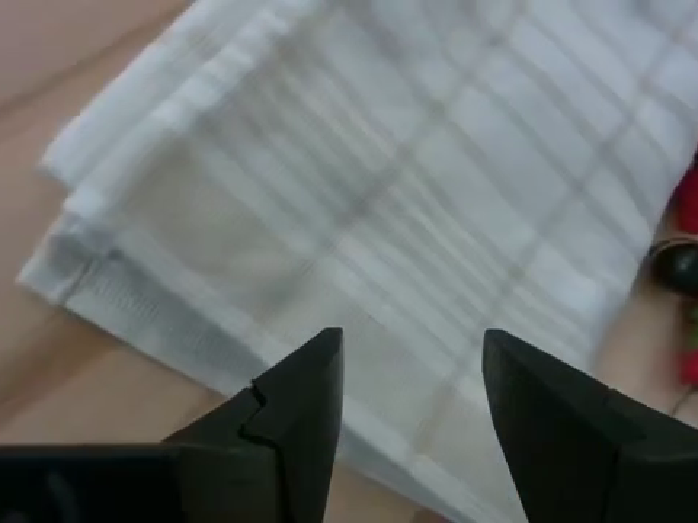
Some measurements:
Which one is closer to the lens, the spot at pixel x=445, y=266 or the spot at pixel x=532, y=468, in this image? spot at pixel x=532, y=468
For this photo, is the spot at pixel x=518, y=430 or the spot at pixel x=182, y=355 closer to the camera? spot at pixel x=518, y=430
Is the spot at pixel x=375, y=263 nearer the camera than the spot at pixel x=611, y=179 is? Answer yes or no. yes
What distance separates the spot at pixel x=182, y=355 from the spot at pixel x=445, y=266, in inches? Leave out the unit. 3.5
Measure the spot at pixel x=532, y=468 to the spot at pixel x=611, y=179, straight line. Give it in inches. Leave out the unit. 5.6
Where along the depth axis is the spot at pixel x=432, y=122, counting from the camera, in inches? Leave out the unit. 6.3
